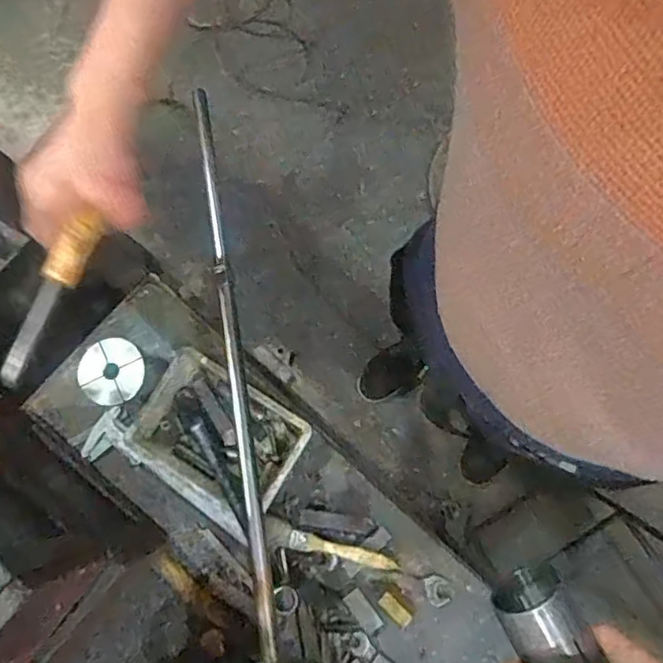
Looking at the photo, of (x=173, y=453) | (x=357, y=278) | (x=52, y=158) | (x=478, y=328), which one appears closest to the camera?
(x=478, y=328)

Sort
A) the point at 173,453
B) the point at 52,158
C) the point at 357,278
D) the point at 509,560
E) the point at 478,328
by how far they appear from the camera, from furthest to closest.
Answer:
the point at 357,278, the point at 509,560, the point at 173,453, the point at 52,158, the point at 478,328

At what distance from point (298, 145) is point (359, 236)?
12.56 inches

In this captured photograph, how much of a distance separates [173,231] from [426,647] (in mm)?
1143

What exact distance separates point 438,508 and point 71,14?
1.71m

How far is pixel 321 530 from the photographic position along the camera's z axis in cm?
64.2

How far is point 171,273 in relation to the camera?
57.92 inches

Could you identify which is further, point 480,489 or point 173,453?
point 480,489

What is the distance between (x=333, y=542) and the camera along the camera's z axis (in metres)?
0.64

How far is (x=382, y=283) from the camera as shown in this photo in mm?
1453

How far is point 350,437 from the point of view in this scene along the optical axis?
1.37m

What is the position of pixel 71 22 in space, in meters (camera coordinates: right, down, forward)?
(-0.763, -0.907, 1.672)

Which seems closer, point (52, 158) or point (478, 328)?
point (478, 328)

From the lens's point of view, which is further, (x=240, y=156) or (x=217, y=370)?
(x=240, y=156)

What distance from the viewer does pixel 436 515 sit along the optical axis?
1.32 m

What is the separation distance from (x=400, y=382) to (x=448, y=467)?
22.3 centimetres

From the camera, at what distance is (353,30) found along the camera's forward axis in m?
1.55

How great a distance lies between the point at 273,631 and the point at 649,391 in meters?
0.49

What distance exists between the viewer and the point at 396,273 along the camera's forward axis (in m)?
1.44

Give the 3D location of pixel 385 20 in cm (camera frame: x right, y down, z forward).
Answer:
(14.6, -84.4, 154.2)

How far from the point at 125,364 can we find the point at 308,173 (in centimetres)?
106.3

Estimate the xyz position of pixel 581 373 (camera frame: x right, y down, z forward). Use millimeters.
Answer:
(130, 22, 303)

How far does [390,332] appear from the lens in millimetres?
1432
